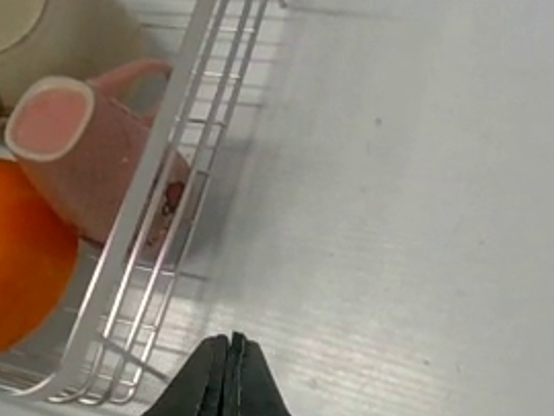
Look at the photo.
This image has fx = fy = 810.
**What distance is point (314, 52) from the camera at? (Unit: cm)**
roughly 47.9 cm

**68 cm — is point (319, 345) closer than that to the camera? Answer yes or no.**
yes

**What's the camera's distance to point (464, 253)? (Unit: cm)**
roughly 40.1 cm

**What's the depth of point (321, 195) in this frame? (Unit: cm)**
roughly 43.9 cm

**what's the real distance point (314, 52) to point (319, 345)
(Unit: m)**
roughly 0.177 m

